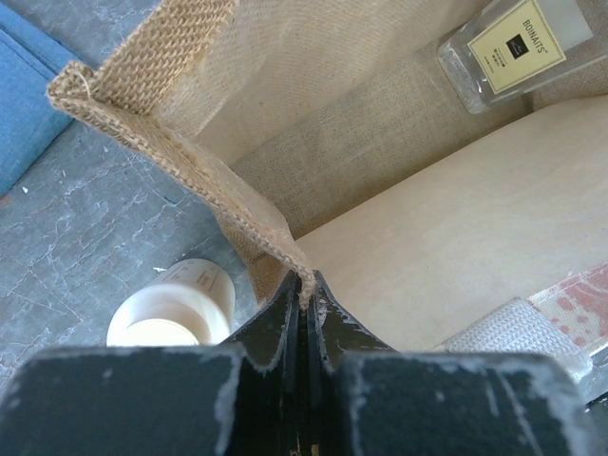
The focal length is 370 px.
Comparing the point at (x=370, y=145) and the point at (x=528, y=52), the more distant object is the point at (x=370, y=145).
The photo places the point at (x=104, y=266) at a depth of 12.6 inches.
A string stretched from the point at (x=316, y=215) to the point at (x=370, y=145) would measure 3.3 inches.
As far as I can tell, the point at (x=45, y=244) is 12.2 inches from the camera.
